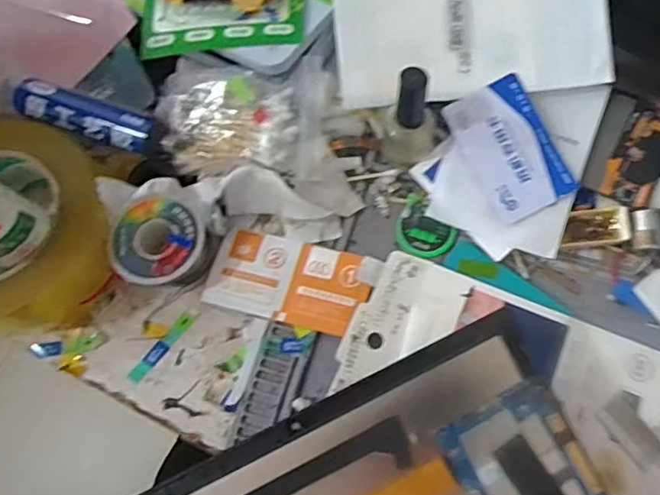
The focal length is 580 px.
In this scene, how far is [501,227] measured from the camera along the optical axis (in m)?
0.34

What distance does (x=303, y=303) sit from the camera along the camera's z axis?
36.0 cm

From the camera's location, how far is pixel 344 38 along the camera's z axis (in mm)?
364

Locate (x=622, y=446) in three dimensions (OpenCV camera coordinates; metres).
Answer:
(0.165, 0.112, 0.302)

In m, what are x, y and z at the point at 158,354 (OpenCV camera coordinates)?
(-0.098, 0.063, 0.377)

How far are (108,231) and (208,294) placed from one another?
0.218 feet

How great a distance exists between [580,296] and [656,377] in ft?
0.21

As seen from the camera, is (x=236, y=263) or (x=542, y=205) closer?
(x=542, y=205)

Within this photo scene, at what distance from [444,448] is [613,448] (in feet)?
0.35

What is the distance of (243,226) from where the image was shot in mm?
387

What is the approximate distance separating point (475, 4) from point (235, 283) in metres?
0.23

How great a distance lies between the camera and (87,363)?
38.1 centimetres

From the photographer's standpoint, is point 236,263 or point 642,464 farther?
point 236,263

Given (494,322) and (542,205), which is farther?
(542,205)

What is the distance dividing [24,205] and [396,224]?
20.2 centimetres

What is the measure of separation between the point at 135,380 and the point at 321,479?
14.3 centimetres

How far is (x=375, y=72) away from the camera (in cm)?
36.1

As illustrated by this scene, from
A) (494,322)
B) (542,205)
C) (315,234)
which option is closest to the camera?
(494,322)

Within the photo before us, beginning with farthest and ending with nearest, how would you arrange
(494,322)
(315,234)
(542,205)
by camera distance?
(315,234)
(542,205)
(494,322)

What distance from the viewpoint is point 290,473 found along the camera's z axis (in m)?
0.29

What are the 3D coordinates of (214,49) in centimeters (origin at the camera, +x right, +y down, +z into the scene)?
(-6.7, -12.2, 37.1)

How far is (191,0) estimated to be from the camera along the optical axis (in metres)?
0.38

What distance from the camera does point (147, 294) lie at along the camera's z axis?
38.7 centimetres
